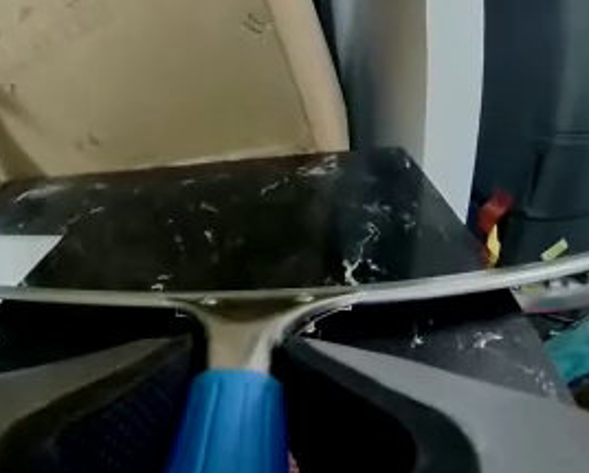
So which is further, the spot at pixel x=143, y=278 or the spot at pixel x=289, y=179?
Answer:
spot at pixel x=289, y=179
Please tell me the depth of the spot at pixel x=58, y=7 as seen from the camera. In centimetres, please.
Answer:
20.2
Estimate the camera's range to the spot at pixel x=146, y=282. In centimetres, please.
Answer:
18.1
Give me the depth of the spot at pixel x=431, y=243. In centimetres, please.
Answer:
19.1
From where this photo was taken, how far away is the spot at pixel x=313, y=265? In centimetres, please.
Answer:
18.5
I'd like the distance from the camera to the spot at pixel x=203, y=174. In centimetres, please.
Answer:
29.7
